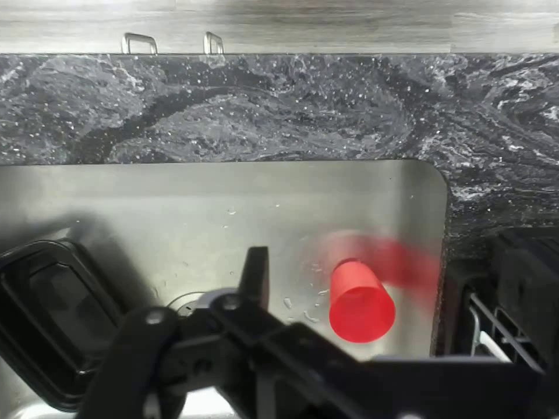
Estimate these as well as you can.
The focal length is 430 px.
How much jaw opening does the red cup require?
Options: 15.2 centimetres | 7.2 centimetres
7.2 centimetres

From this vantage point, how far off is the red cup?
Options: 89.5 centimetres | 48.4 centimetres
48.4 centimetres

